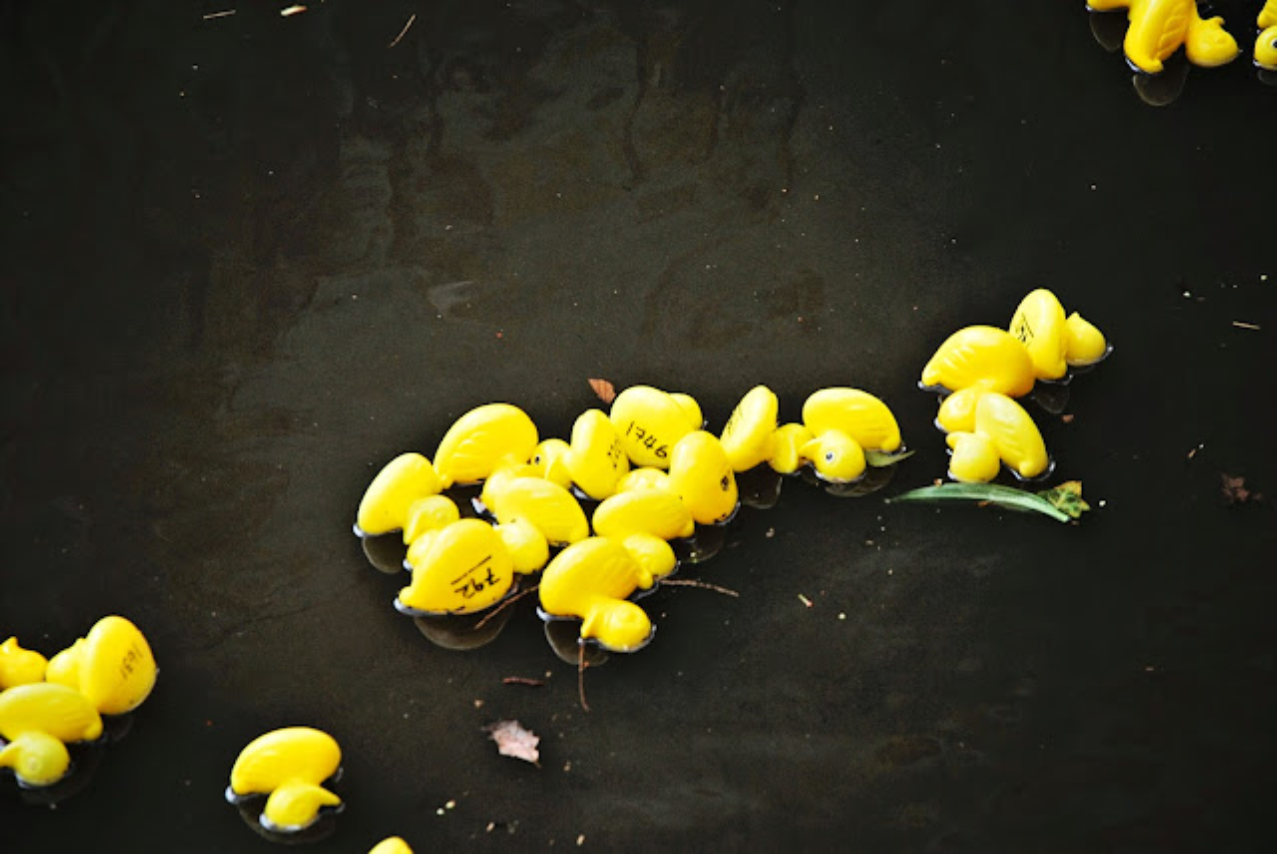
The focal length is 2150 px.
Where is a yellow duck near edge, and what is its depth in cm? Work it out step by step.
Pixel: (288, 777)
Opposite edges: (232, 803), (338, 747)
Size in pixels = √((338 - 232)² + (803 - 747)²) = 120 px
Physical size ≈ 5.5 cm
Distance from the camera = focal length · physical size / size in pixels = 2150 · 5.5 / 120 = 98.5 cm
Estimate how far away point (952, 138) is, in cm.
129.8
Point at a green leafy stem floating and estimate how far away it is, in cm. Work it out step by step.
Pixel: (1006, 497)
Opposite edges: (888, 499), (1090, 507)
Size in pixels = √((1090 - 888)² + (507 - 499)²) = 202 px
Physical size ≈ 10.3 cm
Distance from the camera = focal length · physical size / size in pixels = 2150 · 10.3 / 202 = 109.6 cm
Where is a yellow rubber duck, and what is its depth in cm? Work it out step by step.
Pixel: (469, 565)
Opposite edges: (396, 599), (543, 537)
Size in pixels = √((543 - 396)² + (599 - 537)²) = 160 px
Physical size ≈ 7.8 cm
Distance from the camera = focal length · physical size / size in pixels = 2150 · 7.8 / 160 = 104.8 cm
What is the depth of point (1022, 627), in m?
1.047
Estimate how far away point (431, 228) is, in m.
1.257
